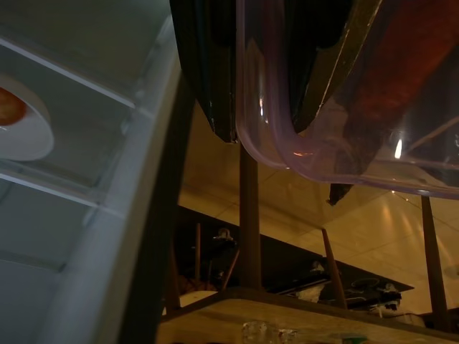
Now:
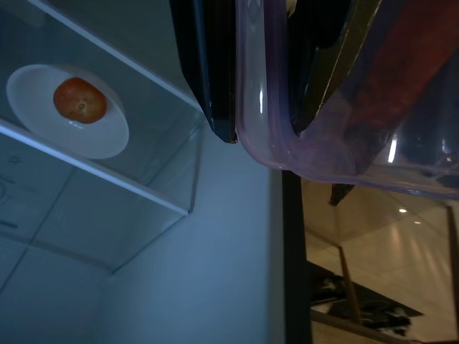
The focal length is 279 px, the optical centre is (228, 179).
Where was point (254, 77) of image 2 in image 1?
moved
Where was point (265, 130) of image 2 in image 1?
moved
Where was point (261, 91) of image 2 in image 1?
moved
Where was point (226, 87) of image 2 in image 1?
on the gripper
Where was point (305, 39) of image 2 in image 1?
on the gripper
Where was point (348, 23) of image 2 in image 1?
on the gripper
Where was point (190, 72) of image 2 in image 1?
on the gripper
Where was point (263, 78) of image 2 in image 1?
moved
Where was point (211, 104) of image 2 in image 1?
on the gripper
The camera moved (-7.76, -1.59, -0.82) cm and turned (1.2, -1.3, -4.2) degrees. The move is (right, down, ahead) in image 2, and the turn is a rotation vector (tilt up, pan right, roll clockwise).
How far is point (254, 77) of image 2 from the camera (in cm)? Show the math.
Same point in image 1: it moved, so can't triangulate
Depth by eye ≈ 7.9 cm
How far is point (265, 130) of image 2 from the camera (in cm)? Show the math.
Same point in image 1: it moved, so can't triangulate
Depth by eye ≈ 9.0 cm
